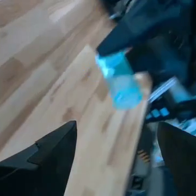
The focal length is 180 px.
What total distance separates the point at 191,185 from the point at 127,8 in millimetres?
620

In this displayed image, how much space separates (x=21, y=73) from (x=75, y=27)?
0.669ft

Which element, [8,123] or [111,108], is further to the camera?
[111,108]

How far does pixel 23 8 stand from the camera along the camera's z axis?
34.8 cm

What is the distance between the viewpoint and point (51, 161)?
0.214ft

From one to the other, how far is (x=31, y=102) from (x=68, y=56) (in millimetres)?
148

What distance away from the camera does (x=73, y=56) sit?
1.382 feet

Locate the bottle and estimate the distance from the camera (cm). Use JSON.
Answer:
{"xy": [119, 79], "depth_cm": 19.5}

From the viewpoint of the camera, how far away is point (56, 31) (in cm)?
39.7

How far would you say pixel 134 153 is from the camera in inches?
20.61

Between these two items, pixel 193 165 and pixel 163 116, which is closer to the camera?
pixel 193 165

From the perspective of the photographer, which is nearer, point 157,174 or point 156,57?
point 156,57

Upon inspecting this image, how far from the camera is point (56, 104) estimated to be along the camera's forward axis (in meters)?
0.357

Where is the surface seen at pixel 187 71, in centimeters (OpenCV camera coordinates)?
(8.8, -2.7, 17.1)

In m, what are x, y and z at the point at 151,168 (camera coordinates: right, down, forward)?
(0.732, 0.962, 2.362)

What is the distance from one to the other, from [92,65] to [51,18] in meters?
0.146

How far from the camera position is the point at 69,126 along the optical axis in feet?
0.317

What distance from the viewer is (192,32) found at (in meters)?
0.154
